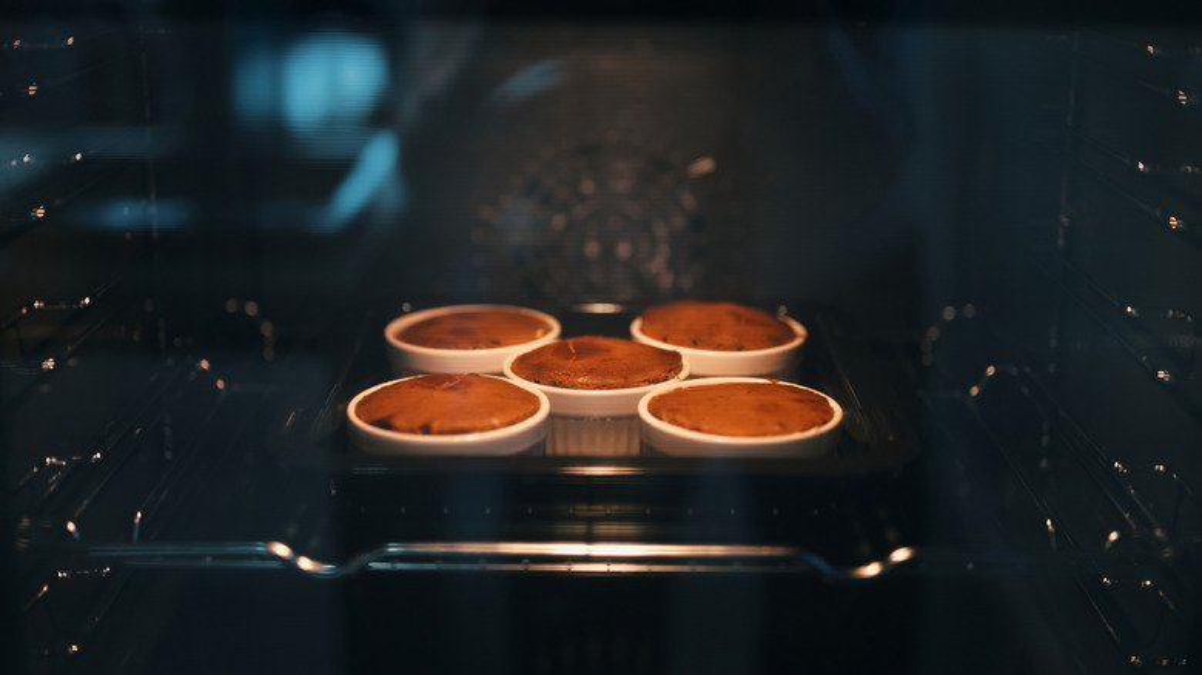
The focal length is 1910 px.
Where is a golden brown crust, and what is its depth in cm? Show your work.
Pixel: (743, 409)
Opposite edges: (648, 407), (834, 410)
Apparent span = √((834 − 648)² + (410 − 407)²) = 186 px
Real span ≈ 8.5 cm
Distance = focal length × real span ÷ apparent span = 1910 × 8.5 ÷ 186 = 87.3 cm
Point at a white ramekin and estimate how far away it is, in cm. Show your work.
Pixel: (735, 444)
Opposite edges: (640, 426), (837, 436)
Apparent span = √((837 − 640)² + (436 − 426)²) = 197 px
Real span ≈ 8.7 cm
Distance = focal length × real span ÷ apparent span = 1910 × 8.7 ÷ 197 = 84.4 cm
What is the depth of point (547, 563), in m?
0.790
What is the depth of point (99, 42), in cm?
87.9
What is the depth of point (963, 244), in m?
0.972
